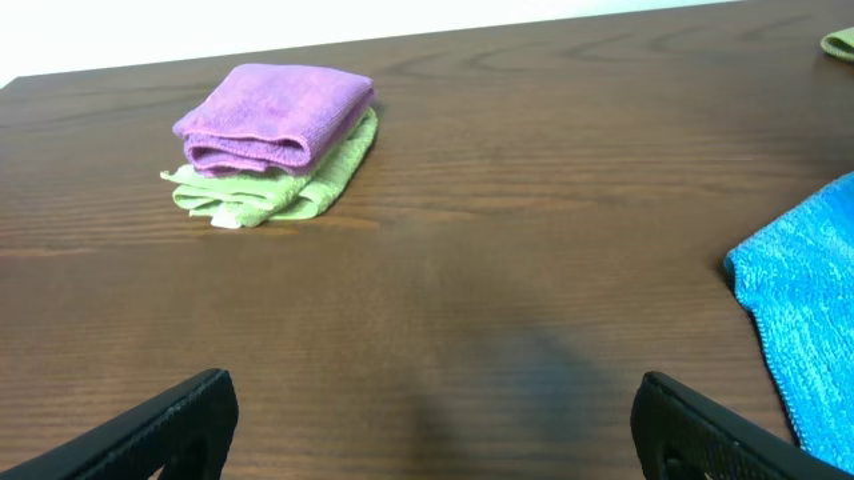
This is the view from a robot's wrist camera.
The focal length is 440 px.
Query: Between the purple cloth @ (280,111) and the image centre, which has the larger pixel x-coordinate, the centre or the object?
Result: the centre
Query: Starting at the middle of the photo, does the path to the blue cloth @ (790,266) head away from or towards the right border?
Result: towards
